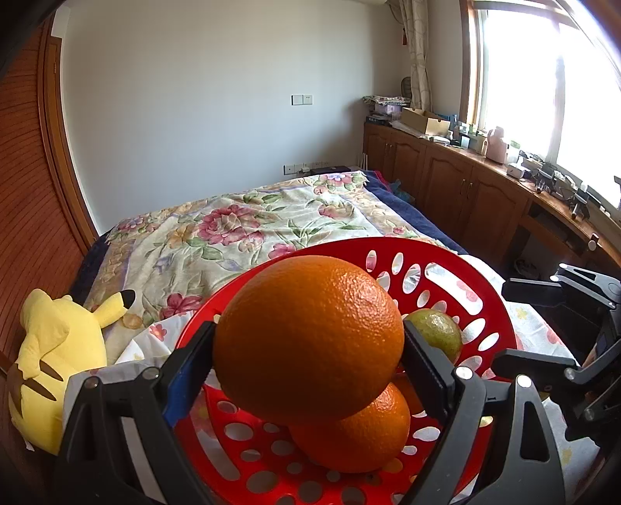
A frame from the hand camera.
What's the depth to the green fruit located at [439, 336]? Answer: ~147 mm
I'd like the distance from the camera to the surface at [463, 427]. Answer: ~42 mm
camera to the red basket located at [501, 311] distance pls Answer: ~138 mm
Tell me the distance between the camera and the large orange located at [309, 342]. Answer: ~72 mm
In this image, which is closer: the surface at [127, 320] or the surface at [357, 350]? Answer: the surface at [357, 350]
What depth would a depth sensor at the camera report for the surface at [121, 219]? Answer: ~1540 mm
